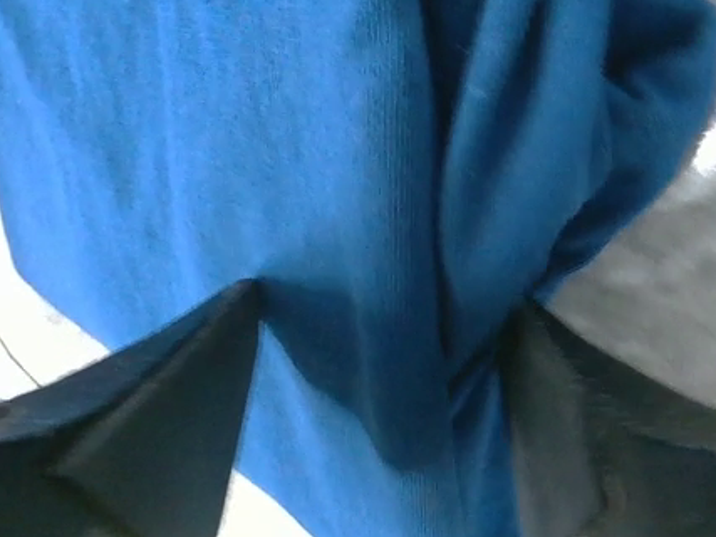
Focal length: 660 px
sensor-to-pixel (165, 316) distance ... 198 millimetres
pixel (450, 499) depth (from camera) ... 133 millimetres
distance camera to pixel (183, 83) ... 140 millimetres
